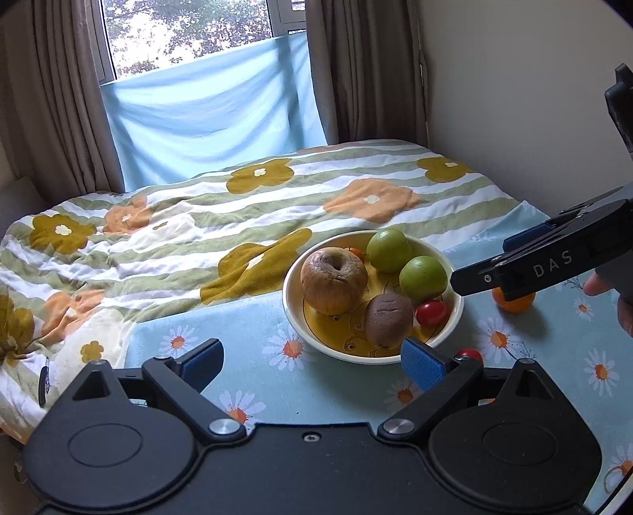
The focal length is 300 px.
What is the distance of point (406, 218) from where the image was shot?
0.771 meters

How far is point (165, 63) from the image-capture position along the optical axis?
1.069 meters

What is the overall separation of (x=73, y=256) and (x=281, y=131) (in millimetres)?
1178

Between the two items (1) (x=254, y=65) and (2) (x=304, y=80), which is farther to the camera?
(2) (x=304, y=80)

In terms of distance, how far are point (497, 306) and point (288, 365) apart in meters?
0.253

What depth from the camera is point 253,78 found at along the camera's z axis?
1232 millimetres

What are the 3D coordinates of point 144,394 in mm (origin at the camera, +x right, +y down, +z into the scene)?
(-60, 43, 86)

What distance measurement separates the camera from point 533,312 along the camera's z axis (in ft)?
0.938

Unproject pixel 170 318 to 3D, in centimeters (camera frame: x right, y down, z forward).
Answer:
(-18.9, 5.9, 36.0)

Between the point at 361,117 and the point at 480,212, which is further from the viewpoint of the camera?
the point at 361,117

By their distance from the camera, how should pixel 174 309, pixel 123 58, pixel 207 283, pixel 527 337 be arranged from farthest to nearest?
pixel 123 58, pixel 207 283, pixel 174 309, pixel 527 337

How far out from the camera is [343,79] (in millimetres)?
1206

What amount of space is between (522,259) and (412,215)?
27.62 inches

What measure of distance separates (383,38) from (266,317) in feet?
4.748

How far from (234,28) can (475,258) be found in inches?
59.96

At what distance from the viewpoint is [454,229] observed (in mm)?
697

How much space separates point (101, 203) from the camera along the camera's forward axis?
1116 mm

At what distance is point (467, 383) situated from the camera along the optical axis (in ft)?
0.258

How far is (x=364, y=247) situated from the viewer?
387 mm

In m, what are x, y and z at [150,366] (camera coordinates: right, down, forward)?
(-0.056, 0.032, 0.089)

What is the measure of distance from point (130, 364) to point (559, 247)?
1.327 feet

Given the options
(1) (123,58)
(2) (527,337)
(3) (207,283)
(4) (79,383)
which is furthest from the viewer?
(1) (123,58)
